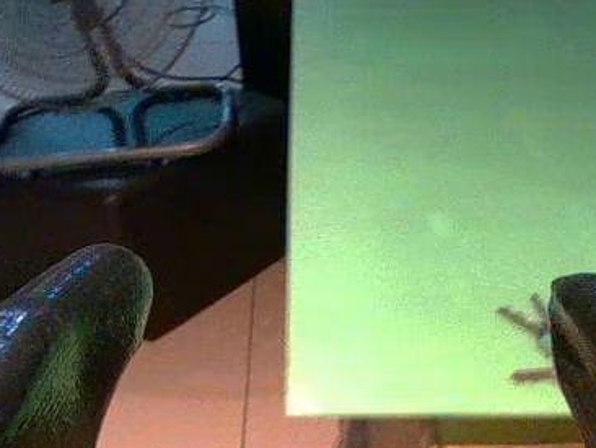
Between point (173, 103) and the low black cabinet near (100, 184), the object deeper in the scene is point (173, 103).
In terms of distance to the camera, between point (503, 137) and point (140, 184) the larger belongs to point (140, 184).
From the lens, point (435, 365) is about 15.2 inches away.
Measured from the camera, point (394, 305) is 16.5 inches away.
